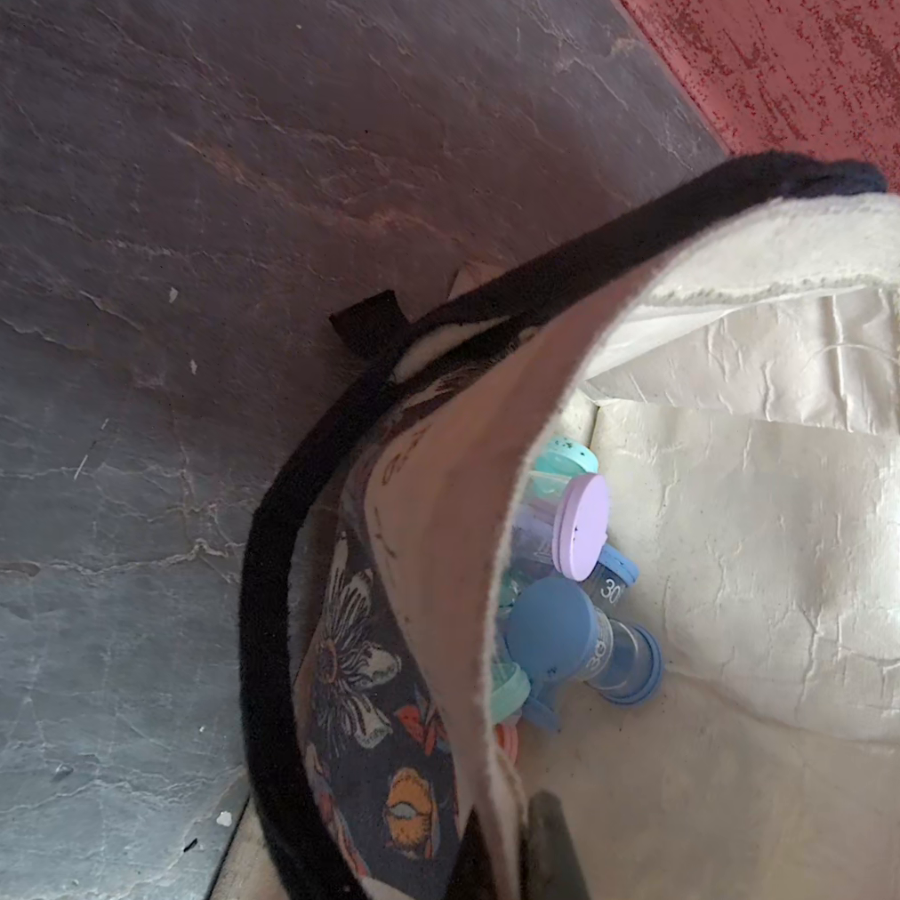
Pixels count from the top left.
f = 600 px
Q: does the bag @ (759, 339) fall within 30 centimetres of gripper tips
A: Yes.
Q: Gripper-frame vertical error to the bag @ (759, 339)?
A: Up by 2.8 centimetres.
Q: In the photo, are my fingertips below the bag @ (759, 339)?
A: Yes.
